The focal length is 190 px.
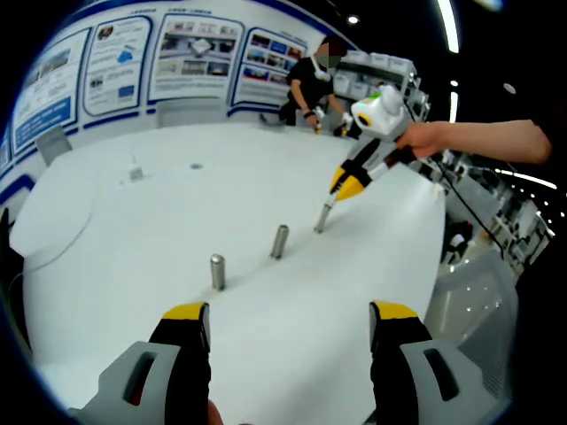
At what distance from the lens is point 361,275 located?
28.2cm

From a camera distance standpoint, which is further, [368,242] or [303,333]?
[368,242]

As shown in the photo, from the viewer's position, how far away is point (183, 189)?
0.36 metres

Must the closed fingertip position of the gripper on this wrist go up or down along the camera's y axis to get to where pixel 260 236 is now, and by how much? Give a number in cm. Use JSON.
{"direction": "up", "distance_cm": 2.6}

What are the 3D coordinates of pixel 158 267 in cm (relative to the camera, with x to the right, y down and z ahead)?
(-17.4, 6.9, 20.5)

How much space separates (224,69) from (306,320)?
234.1cm

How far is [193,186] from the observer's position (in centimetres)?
37.7

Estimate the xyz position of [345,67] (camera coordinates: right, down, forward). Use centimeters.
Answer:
(91.1, -229.1, 211.0)

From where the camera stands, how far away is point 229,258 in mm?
253

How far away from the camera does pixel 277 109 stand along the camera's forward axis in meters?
2.38

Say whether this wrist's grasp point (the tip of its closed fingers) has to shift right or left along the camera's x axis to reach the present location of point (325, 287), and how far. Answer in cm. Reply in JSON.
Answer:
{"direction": "right", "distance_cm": 5.2}

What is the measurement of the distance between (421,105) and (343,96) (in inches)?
60.75

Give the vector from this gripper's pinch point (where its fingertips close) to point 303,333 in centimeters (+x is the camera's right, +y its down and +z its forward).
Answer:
(1.6, 7.7, 7.4)

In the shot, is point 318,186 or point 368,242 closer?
point 368,242

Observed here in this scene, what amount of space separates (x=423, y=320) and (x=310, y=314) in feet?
0.67

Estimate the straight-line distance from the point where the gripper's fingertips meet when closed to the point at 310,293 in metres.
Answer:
0.13

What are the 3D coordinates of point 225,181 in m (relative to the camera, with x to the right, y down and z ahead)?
(-0.143, -0.082, 0.420)

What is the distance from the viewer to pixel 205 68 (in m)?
1.41

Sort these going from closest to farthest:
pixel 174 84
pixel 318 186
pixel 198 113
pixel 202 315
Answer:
1. pixel 202 315
2. pixel 318 186
3. pixel 198 113
4. pixel 174 84

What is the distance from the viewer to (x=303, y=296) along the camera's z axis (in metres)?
0.23

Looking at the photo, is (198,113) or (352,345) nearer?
(352,345)

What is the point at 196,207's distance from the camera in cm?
32.3

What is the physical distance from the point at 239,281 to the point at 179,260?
9.0cm

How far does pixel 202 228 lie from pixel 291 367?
9.44 inches

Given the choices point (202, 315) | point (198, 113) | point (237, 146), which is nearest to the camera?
point (202, 315)

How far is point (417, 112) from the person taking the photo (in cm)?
227.9

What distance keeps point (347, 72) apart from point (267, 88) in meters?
1.60
